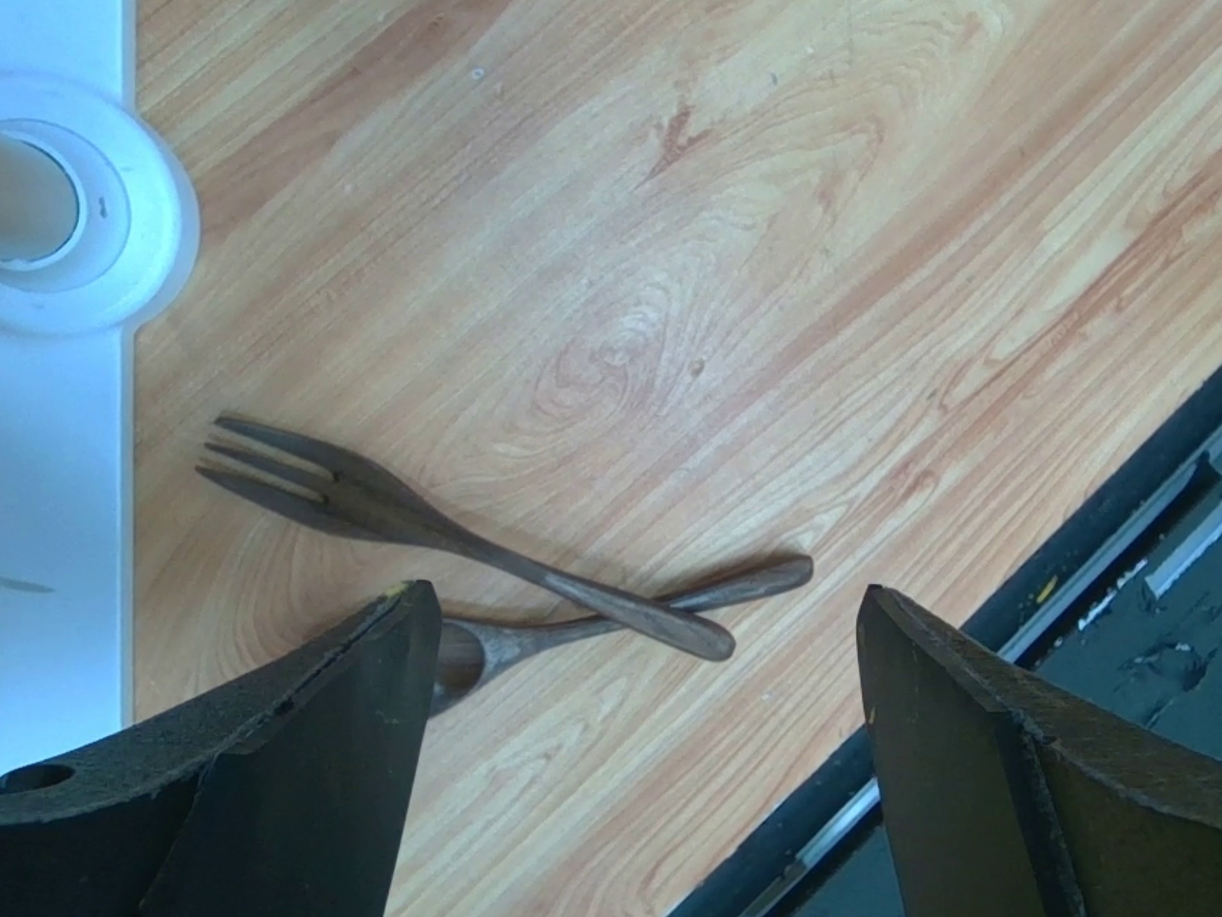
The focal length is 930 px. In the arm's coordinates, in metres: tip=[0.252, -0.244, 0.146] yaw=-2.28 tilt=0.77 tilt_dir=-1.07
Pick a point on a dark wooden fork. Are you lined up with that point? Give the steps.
Dark wooden fork: pixel (432, 533)
Spot straight below the gripper: (498, 482)
Offset right in the picture ≈ -0.021 m
Offset up in the picture ≈ -0.013 m
Picture right, in the arm's axes = (cos(yaw), sin(yaw)) = (cos(-2.28), sin(-2.28)) = (-0.651, -0.759)
Picture up, in the arm's axes = (-sin(yaw), cos(yaw)) = (0.759, -0.651)
Move = offset right × picture right + offset up × picture up = -0.021 × (-0.651, -0.759) + (-0.013) × (0.759, -0.651) = (0.004, 0.024) m
New position = tip + move = (0.252, -0.244) + (0.004, 0.024) = (0.256, -0.220) m
Distance to move = √(0.004² + 0.024²) = 0.024 m
Lined up (within 0.02 m)? 0.024 ≥ 0.02, so no
